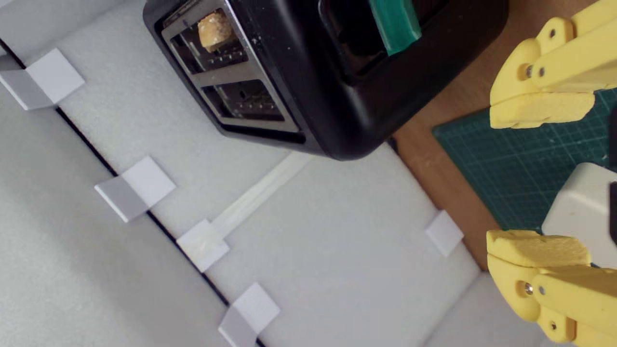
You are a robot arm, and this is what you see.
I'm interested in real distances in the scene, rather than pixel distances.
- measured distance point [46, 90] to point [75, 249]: 296 mm.
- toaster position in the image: [313, 72]
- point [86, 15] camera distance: 620 mm.
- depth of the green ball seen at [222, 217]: Not found.
